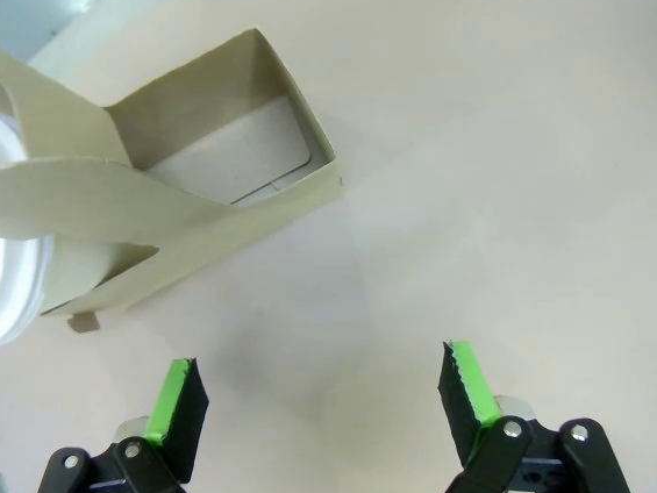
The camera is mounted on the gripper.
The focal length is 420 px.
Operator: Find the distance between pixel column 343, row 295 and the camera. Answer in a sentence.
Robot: The camera sees pixel column 343, row 295 at a depth of 272 millimeters.
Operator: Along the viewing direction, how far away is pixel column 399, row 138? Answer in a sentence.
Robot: Pixel column 399, row 138 is at a depth of 275 millimeters.
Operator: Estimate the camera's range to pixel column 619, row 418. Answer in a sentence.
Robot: The depth of pixel column 619, row 418 is 248 millimeters.
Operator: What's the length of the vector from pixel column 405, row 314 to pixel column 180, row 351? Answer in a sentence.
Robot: The direct distance between pixel column 405, row 314 and pixel column 180, row 351 works out to 157 millimeters.
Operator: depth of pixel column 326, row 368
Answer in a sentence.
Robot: The depth of pixel column 326, row 368 is 269 millimeters.
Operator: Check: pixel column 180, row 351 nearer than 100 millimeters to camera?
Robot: Nope.
